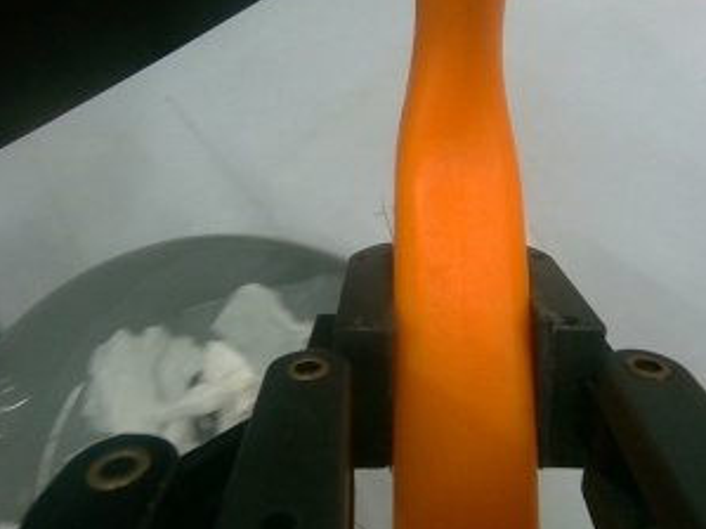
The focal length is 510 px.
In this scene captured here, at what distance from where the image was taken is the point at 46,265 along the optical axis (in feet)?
0.962

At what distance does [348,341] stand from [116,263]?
0.235m

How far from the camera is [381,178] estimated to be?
10.38 inches

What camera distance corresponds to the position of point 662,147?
9.01 inches

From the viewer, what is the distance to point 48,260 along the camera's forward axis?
0.965ft

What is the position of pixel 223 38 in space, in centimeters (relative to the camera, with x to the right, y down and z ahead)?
(-9.1, -16.0, 36.9)

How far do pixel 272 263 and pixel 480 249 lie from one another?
0.581ft

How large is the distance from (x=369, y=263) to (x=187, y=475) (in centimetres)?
5.3

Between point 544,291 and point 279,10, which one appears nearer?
point 544,291

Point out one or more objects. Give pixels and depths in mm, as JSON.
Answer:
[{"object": "orange spatula", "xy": [459, 282], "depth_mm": 84}, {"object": "pan", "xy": [138, 294], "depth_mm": 266}]

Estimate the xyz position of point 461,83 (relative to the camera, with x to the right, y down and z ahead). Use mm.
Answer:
(20, -34, 93)

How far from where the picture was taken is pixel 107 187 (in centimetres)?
31.4

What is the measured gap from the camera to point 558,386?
75 millimetres

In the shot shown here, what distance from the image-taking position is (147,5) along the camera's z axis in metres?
0.383

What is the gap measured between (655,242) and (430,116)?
16.0 cm

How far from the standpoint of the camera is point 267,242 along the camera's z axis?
0.260m

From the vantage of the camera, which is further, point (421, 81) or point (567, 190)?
point (567, 190)

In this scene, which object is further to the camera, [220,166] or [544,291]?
[220,166]
